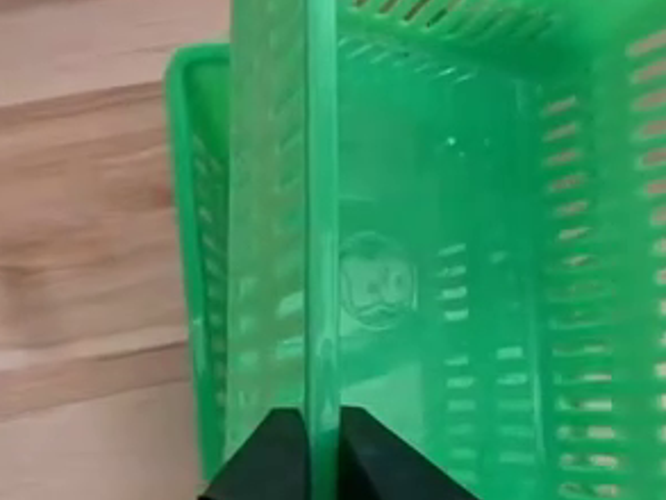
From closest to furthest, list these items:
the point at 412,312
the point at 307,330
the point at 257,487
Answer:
1. the point at 257,487
2. the point at 307,330
3. the point at 412,312

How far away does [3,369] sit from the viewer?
0.241 metres

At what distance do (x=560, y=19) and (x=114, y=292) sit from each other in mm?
159

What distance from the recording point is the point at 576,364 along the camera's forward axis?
0.195 metres

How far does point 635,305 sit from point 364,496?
0.438 ft

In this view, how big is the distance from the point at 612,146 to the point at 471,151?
0.035 meters

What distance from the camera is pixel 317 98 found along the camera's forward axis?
0.377ft

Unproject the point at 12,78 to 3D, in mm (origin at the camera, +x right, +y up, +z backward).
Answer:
(-113, 61, -255)

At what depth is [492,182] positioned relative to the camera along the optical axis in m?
0.202

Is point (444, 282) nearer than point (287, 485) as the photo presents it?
No

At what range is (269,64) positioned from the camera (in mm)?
135

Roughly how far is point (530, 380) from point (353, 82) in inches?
3.48

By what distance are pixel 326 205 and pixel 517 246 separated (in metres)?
0.105

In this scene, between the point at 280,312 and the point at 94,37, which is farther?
the point at 94,37

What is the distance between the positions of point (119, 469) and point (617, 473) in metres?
0.153

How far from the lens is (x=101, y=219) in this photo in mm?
252

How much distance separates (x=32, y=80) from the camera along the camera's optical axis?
0.838ft

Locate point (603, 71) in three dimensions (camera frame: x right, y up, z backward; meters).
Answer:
(0.069, 0.046, -0.205)

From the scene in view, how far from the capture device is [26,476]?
237 millimetres

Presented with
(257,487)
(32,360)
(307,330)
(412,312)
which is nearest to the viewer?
(257,487)

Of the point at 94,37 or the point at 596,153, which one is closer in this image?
the point at 596,153

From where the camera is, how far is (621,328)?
190 mm

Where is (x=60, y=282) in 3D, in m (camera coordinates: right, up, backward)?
(-0.095, -0.011, -0.247)
